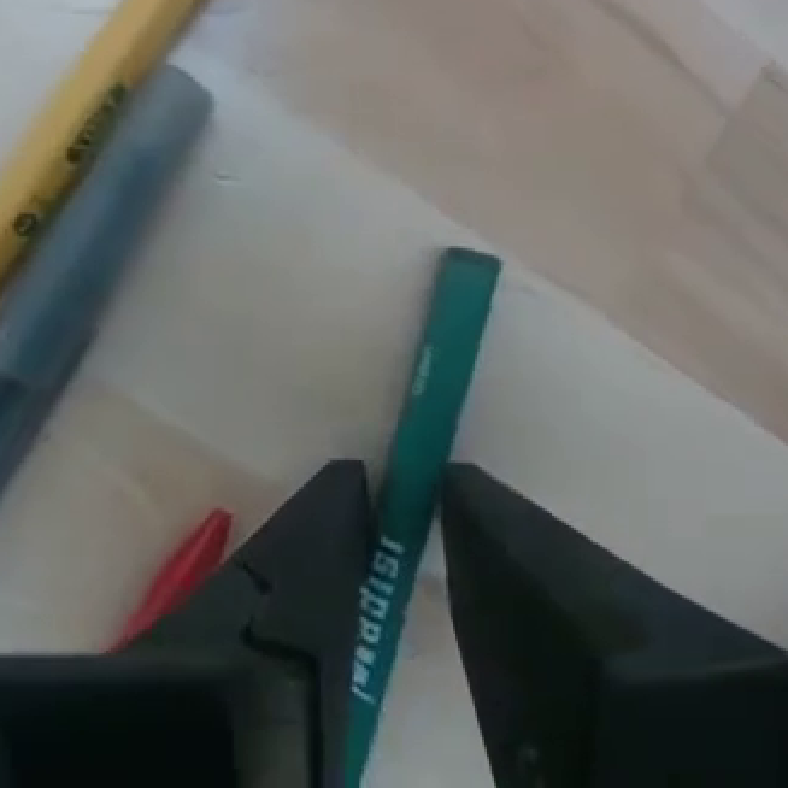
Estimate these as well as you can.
| left-right and up-down from the tool axis to the grey pen at (8, 451) | 1.9 inches left; 0.5 inches up |
| gap fingertips the yellow pencil at (8, 234) | 2.4 inches |
| the green pencil at (422, 391) vertical displacement from fingertip boresight, wrist camera | 0.6 inches up |
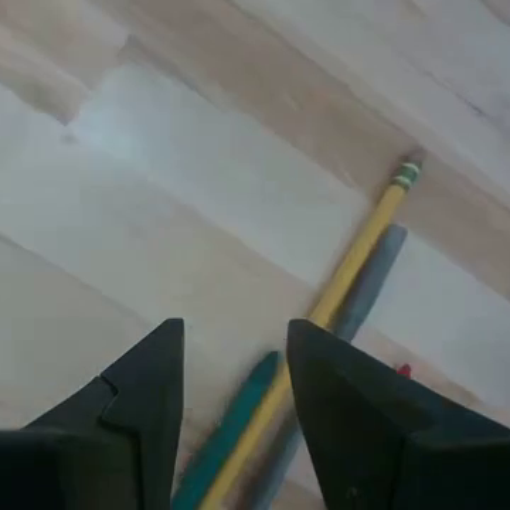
| gap fingertips the yellow pencil at (361, 255) | 3.8 inches |
